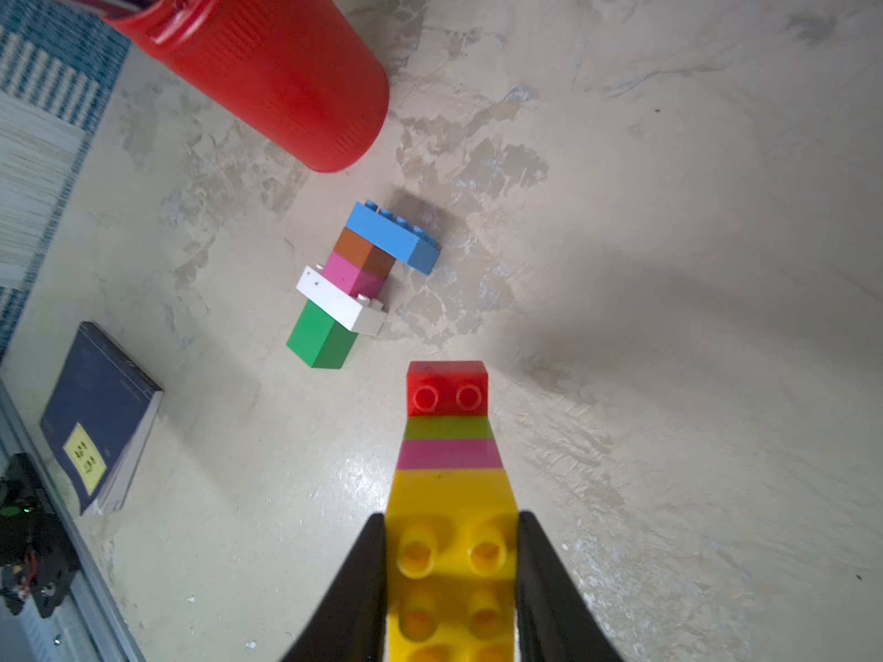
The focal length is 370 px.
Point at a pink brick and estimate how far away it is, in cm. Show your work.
Position in the image: (355, 281)
Opposite edges: (326, 265), (378, 293)
Apparent size = √((378 − 326)² + (293 − 265)²) = 59 px
Real size ≈ 4.4 cm
Depth = focal length × real size ÷ apparent size = 370 × 4.4 ÷ 59 = 27.6 cm
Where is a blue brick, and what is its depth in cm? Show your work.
Position in the image: (388, 230)
Opposite edges: (351, 212), (436, 259)
Apparent size = √((436 − 351)² + (259 − 212)²) = 97 px
Real size ≈ 7.1 cm
Depth = focal length × real size ÷ apparent size = 370 × 7.1 ÷ 97 = 27.1 cm
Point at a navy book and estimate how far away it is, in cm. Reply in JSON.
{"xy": [97, 419], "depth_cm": 41.3}
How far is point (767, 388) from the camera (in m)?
0.195
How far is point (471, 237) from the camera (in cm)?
27.4
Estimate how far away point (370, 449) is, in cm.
28.6
